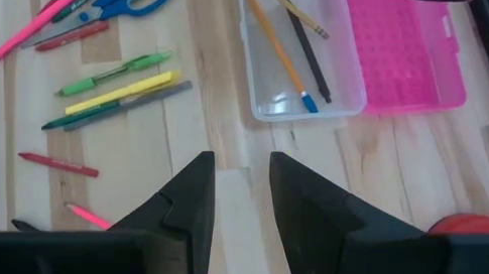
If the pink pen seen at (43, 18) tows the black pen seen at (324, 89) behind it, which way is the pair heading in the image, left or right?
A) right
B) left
B)
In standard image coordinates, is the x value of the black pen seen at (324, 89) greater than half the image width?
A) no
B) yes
B)
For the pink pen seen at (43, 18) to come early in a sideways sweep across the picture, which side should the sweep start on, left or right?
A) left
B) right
A)
